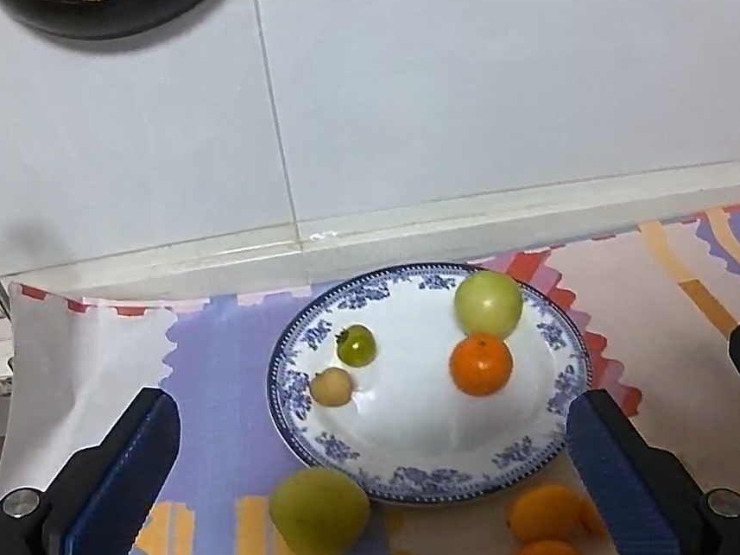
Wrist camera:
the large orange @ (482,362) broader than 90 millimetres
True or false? False
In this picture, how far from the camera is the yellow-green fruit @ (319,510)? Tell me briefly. The depth at the yellow-green fruit @ (319,510) is 234 millimetres.
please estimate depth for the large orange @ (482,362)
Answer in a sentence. The large orange @ (482,362) appears at a camera distance of 319 millimetres.
